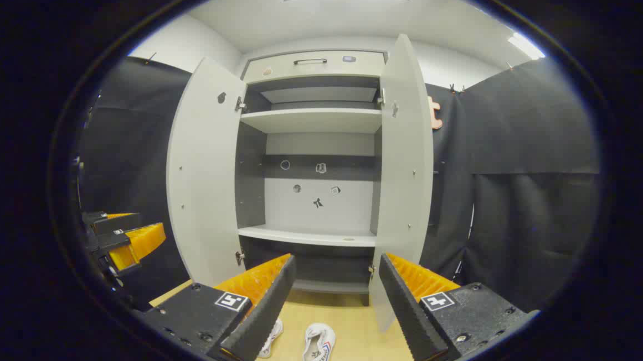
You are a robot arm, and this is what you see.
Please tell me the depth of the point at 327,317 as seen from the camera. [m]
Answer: 0.442 m
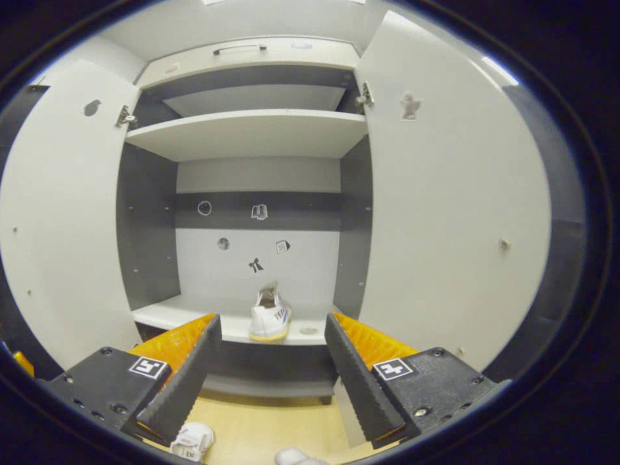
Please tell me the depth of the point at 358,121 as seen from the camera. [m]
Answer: 0.318 m
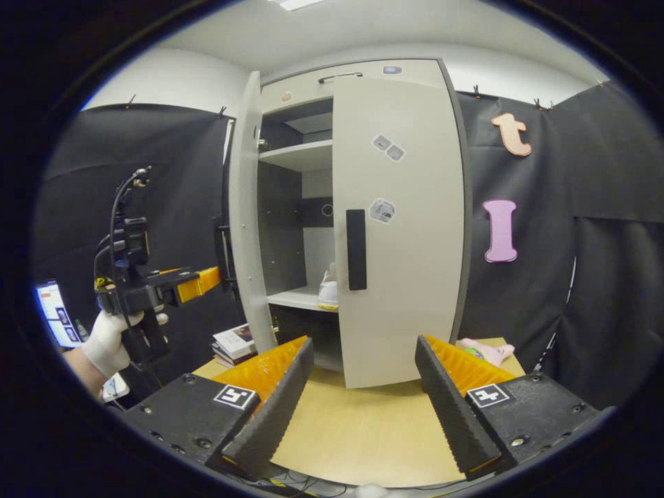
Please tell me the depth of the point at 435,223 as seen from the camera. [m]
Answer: 0.382 m
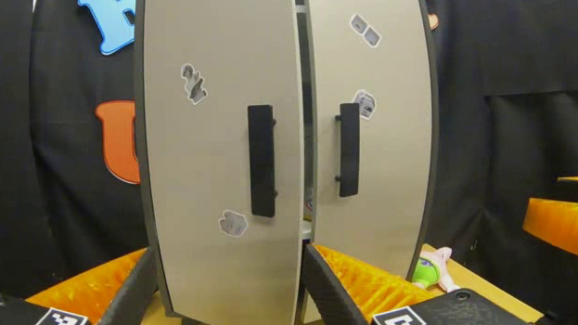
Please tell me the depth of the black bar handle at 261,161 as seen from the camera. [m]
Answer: 0.354 m
